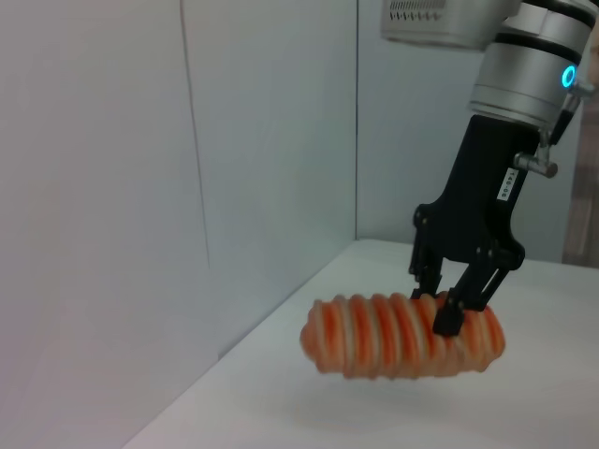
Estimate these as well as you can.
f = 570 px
Operator: Estimate depth: the striped bread at x=402, y=335. Measure in centimeters. Round it.
Robot: ~43 centimeters
Operator: I need to know which of the surface at x=93, y=169 and the surface at x=307, y=108 is farther from the camera.
Robot: The surface at x=307, y=108
Operator: For this image, is the pale wall at x=141, y=187 less than 40 centimeters away from the camera?
Robot: No
Operator: Tell me how far into the scene the surface at x=63, y=306 sits, measured from the camera. Measure in centimeters. Round it.
Robot: ~44 centimeters
Operator: What's the distance from my viewpoint to the surface at x=545, y=70? Measure in centimeters. Round it.
Robot: ~33 centimeters
Operator: Is the surface at x=219, y=403 nearer to the camera than the surface at x=429, y=120, or the other way round?
Robot: The surface at x=219, y=403
